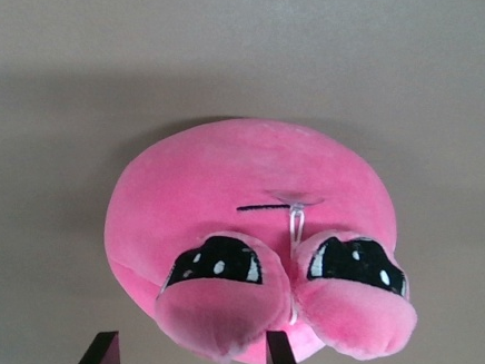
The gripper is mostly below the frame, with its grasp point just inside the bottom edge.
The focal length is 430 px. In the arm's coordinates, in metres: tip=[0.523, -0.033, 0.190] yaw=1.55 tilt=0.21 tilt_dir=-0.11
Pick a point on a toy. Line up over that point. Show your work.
Toy: pixel (248, 226)
Going straight down, the gripper lands at: (193, 343)
Offset right in the image ≈ 0.023 m
Offset up in the image ≈ 0.028 m
Image right, in the arm's axes = (cos(yaw), sin(yaw)) = (cos(1.55), sin(1.55)) = (0.021, 1.000)
Image up, in the arm's axes = (-sin(yaw), cos(yaw)) = (-1.000, 0.021)
Move = offset right × image right + offset up × image up = 0.023 × (0.021, 1.000) + 0.028 × (-1.000, 0.021) = (-0.028, 0.024) m
Target = tip + move = (0.523, -0.033) + (-0.028, 0.024) = (0.495, -0.009) m
Distance to move = √((-0.028)² + 0.024²) = 0.037 m
Lined up already (within 0.02 m)? 0.037 ≥ 0.02, so no
